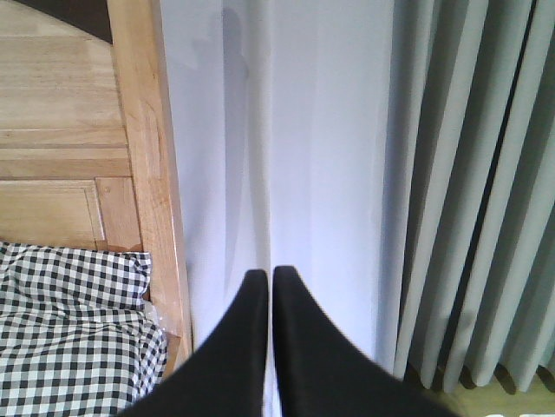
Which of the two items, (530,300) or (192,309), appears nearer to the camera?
(192,309)

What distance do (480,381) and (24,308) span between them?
115.7 cm

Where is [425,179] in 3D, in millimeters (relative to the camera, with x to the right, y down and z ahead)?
(345, -24, 949)

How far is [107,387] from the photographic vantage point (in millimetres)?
597

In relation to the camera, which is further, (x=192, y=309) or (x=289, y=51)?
(x=192, y=309)

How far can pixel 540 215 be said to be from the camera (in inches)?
38.76

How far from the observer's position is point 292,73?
2.511ft

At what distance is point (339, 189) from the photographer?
0.845 meters

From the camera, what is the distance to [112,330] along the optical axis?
678 mm

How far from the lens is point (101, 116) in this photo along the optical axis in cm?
69.3

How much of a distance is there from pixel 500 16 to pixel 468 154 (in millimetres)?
280

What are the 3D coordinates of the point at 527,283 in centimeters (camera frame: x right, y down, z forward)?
(67.3, 24.2, 112.7)

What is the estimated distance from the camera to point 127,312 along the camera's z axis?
0.751 meters

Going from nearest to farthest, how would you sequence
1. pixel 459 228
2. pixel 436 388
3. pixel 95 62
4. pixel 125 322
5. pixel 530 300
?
pixel 95 62
pixel 125 322
pixel 459 228
pixel 530 300
pixel 436 388

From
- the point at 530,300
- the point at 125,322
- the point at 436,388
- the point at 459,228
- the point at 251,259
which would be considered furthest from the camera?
the point at 436,388

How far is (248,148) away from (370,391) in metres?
0.769

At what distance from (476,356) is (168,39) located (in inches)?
44.37

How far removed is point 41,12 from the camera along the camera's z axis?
634 millimetres

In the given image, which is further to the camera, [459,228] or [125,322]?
[459,228]

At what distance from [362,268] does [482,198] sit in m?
0.326

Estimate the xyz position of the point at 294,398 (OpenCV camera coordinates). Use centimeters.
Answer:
(0.4, 3.4, 7.0)

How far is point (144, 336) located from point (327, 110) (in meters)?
0.511

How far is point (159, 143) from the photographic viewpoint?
70.0 centimetres
